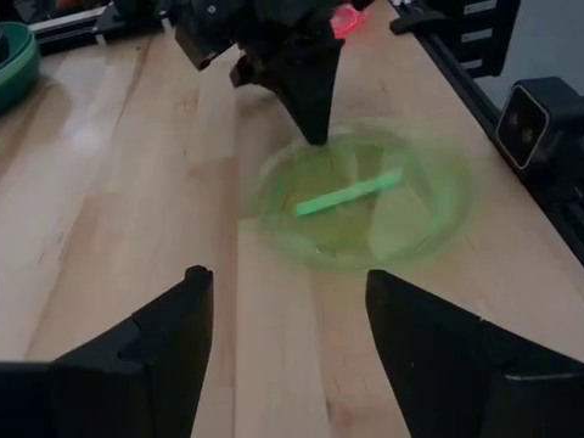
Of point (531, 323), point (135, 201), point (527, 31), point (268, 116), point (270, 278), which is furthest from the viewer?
point (527, 31)

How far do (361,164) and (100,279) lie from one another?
21.1 cm

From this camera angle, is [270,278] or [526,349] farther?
[270,278]

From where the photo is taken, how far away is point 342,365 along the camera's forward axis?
20.7 centimetres

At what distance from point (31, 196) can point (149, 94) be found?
176mm

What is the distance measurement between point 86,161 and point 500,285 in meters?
0.360

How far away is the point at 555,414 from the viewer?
5.1 cm

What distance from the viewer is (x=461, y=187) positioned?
0.281 meters

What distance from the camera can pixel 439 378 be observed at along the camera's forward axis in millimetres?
74

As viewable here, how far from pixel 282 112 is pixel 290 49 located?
0.100 meters

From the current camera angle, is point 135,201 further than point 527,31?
No

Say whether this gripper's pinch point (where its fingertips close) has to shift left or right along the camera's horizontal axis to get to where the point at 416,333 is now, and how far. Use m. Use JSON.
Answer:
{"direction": "right", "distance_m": 0.024}

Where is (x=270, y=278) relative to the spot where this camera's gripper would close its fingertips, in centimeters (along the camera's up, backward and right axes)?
(-1.7, -14.0, -1.5)

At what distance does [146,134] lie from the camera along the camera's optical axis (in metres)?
0.388

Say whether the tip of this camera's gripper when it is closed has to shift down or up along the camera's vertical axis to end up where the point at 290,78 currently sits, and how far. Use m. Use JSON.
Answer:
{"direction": "up", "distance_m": 0.124}

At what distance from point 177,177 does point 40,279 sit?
131 millimetres

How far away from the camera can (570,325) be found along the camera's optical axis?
0.208 meters

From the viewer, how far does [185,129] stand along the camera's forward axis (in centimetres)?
38.3

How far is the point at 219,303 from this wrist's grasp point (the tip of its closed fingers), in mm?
144

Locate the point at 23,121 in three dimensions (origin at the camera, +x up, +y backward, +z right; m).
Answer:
(0.119, -0.453, -0.326)

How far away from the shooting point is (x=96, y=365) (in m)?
0.055

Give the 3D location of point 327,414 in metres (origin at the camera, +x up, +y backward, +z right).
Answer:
(-0.095, -0.191, 0.017)

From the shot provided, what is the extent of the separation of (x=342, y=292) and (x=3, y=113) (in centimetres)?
49.9

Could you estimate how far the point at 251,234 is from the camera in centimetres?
27.7

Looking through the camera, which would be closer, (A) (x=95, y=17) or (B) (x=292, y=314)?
(B) (x=292, y=314)

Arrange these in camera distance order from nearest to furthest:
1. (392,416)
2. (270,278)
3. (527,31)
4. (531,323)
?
1. (392,416)
2. (531,323)
3. (270,278)
4. (527,31)

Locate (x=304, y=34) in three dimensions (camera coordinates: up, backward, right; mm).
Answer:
(128, -276, 8)
